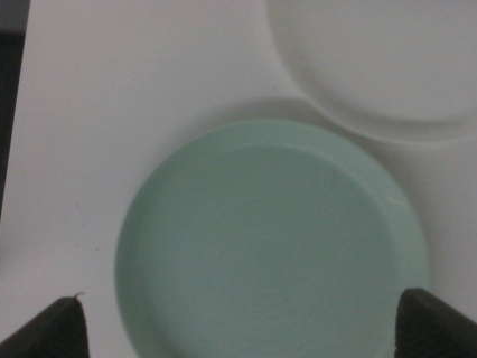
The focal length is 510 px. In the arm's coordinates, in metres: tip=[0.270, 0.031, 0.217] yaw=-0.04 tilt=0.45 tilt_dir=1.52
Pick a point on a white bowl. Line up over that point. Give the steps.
White bowl: at (422, 62)
Where the gripper would land: (233, 279)
Offset right in the picture ≈ 0.125 m
Offset up in the picture ≈ 0.135 m
Picture right, in the arm's axes = (cos(yaw), sin(yaw)) = (cos(-0.04), sin(-0.04)) = (0.999, -0.040)
Picture up, in the arm's axes = (-sin(yaw), cos(yaw)) = (0.040, 0.999)
Move = offset right × picture right + offset up × picture up = 0.125 × (0.999, -0.040) + 0.135 × (0.040, 0.999) = (0.130, 0.130) m
Target = tip + move = (0.270, 0.031) + (0.130, 0.130) = (0.400, 0.161) m
Distance to move = √(0.130² + 0.130²) = 0.184 m
Lined up before the move (within 0.02 m)? 0.184 ≥ 0.02, so no
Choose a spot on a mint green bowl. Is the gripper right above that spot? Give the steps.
Mint green bowl: at (272, 261)
Where the gripper would land: (233, 279)
Offset right in the picture ≈ 0.024 m
Offset up in the picture ≈ 0.010 m
Picture right, in the arm's axes = (cos(yaw), sin(yaw)) = (cos(-0.04), sin(-0.04)) = (0.999, -0.040)
Picture up, in the arm's axes = (-sin(yaw), cos(yaw)) = (0.040, 0.999)
Move = offset right × picture right + offset up × picture up = 0.024 × (0.999, -0.040) + 0.010 × (0.040, 0.999) = (0.024, 0.009) m
Target = tip + move = (0.270, 0.031) + (0.024, 0.009) = (0.294, 0.040) m
Distance to move = √(0.024² + 0.009²) = 0.026 m
Lined up (within 0.02 m)? 0.026 ≥ 0.02, so no
